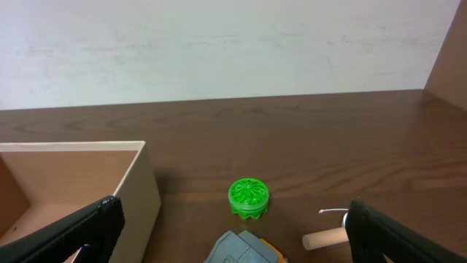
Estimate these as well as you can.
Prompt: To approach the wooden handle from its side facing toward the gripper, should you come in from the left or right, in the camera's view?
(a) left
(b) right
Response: (a) left

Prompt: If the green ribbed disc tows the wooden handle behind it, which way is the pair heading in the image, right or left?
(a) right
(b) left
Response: (b) left

